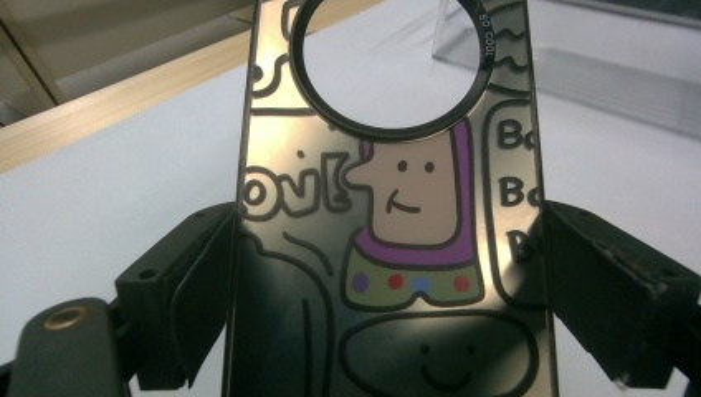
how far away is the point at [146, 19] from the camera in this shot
127.0 cm
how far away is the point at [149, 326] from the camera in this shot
6.2 cm
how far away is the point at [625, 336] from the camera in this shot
6.3 cm
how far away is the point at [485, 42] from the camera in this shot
9.1 cm
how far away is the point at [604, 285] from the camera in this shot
6.8 cm
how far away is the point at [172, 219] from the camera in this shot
20.4 cm
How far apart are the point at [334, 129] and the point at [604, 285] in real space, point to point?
6.5 cm
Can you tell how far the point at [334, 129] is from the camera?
8.7 cm
